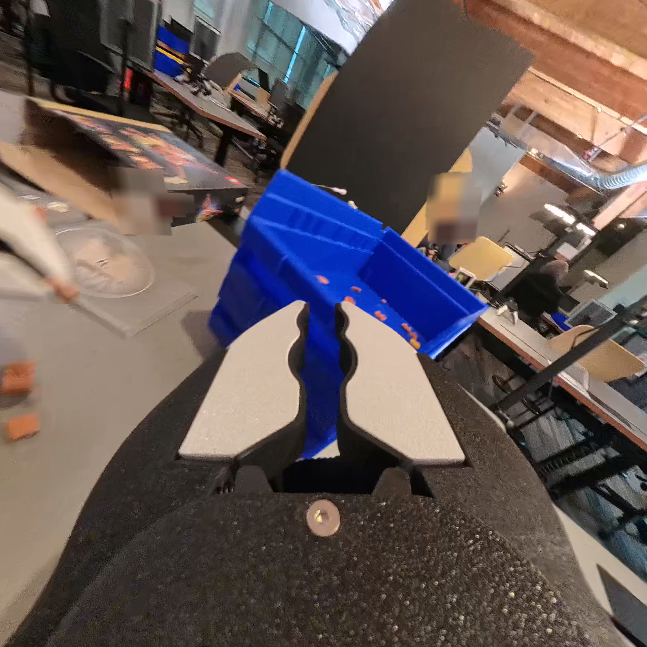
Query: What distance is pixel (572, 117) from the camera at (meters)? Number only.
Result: 4.77
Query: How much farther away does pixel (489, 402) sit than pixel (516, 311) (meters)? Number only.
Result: 0.73
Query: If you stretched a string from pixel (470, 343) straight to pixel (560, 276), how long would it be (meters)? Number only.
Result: 1.20
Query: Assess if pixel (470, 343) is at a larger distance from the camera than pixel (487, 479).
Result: yes
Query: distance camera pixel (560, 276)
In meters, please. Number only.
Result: 3.13
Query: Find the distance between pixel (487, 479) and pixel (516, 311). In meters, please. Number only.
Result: 2.16
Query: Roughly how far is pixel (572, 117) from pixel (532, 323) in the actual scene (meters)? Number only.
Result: 4.28
